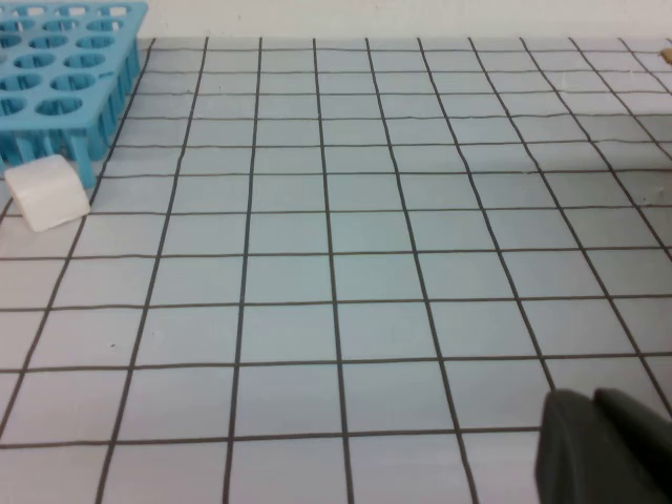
How far from the camera would you say pixel (315, 471) is in inches? A rough figure will do. Approximately 10 in
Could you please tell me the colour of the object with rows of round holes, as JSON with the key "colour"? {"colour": "blue"}
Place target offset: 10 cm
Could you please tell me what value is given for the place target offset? 10 cm
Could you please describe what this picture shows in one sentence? A pale surface marked with a grid of dark lines has a blue holed rack and a small white block at the upper left, with a dark object at the lower right corner.
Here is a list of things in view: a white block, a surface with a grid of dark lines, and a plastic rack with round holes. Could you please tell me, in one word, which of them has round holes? Rack
Need depth of the white block located at (47, 191) from the camera. [inches] A rough figure will do. Approximately 14 in
